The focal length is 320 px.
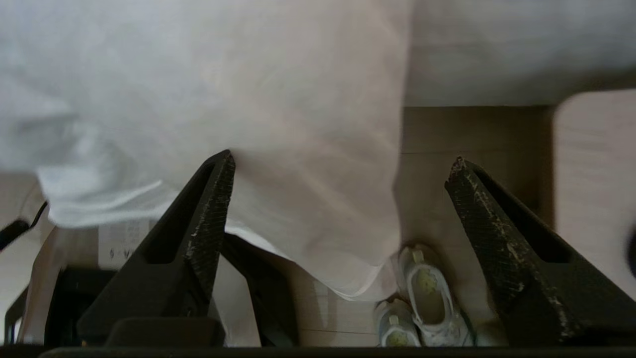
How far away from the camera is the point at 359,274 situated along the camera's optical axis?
7.38 inches

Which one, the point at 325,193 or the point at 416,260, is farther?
the point at 416,260

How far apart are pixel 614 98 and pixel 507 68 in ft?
0.248

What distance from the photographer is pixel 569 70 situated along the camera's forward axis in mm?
255

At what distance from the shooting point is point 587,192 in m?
0.208

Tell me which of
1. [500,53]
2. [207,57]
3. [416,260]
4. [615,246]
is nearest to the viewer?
[207,57]

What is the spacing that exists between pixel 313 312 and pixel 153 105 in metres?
0.702

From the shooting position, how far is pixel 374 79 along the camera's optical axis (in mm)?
131

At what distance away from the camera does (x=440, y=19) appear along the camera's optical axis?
0.686ft

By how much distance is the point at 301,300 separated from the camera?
74.4 cm

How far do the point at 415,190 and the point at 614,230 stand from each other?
497 millimetres

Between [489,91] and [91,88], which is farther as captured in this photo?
[489,91]

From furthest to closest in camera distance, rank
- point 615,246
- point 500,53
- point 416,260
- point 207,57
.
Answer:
point 416,260, point 500,53, point 615,246, point 207,57

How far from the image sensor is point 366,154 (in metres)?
0.145

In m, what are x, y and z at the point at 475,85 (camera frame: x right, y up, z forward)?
(0.144, 0.088, 0.297)

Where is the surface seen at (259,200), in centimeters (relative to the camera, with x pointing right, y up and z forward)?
(-2.7, -0.8, 14.1)

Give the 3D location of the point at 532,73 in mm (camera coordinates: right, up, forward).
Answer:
(177, 89, 265)

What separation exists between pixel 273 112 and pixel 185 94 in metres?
0.031

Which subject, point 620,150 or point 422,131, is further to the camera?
point 422,131

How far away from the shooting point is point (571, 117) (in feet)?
0.693

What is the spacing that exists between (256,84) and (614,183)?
0.234 m

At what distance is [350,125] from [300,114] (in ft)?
0.072

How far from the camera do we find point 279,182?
0.445 feet
